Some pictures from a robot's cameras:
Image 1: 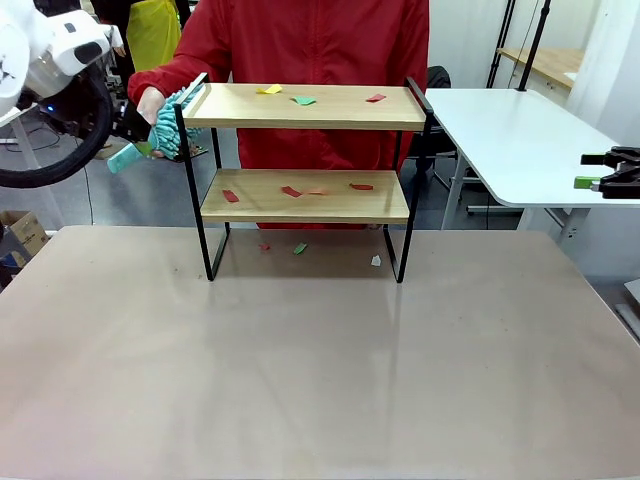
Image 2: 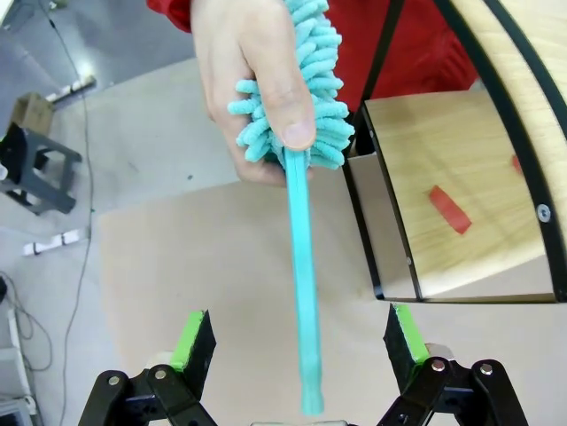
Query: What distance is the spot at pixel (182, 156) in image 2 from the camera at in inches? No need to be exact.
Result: Around 58 inches
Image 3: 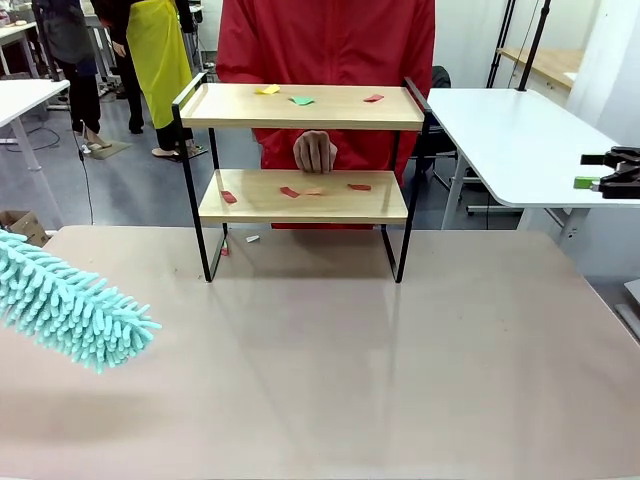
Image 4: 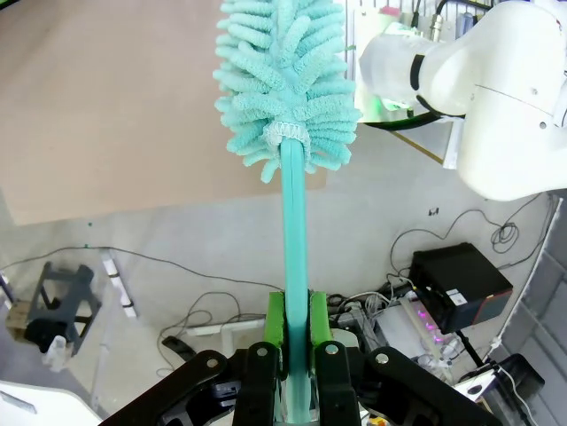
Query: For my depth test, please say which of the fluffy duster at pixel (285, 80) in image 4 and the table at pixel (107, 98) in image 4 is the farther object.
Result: The table
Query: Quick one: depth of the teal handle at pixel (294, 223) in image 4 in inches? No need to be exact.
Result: Around 5 inches
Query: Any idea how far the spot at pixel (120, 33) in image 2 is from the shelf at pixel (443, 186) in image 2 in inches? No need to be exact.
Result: Around 88 inches
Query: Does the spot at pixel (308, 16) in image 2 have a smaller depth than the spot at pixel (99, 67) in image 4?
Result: Yes
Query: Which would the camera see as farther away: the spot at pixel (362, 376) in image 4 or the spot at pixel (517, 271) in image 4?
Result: The spot at pixel (517, 271) in image 4
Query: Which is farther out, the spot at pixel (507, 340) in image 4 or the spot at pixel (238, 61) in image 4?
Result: The spot at pixel (507, 340) in image 4
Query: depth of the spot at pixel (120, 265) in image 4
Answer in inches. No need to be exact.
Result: Around 61 inches
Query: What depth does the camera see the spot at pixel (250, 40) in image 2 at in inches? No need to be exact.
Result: Around 5 inches
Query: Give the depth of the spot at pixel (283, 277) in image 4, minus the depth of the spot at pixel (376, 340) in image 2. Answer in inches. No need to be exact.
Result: 53 inches
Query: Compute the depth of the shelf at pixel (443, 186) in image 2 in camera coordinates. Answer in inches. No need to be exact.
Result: Around 11 inches
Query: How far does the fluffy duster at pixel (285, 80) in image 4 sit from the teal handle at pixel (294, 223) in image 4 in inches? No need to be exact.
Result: Around 2 inches
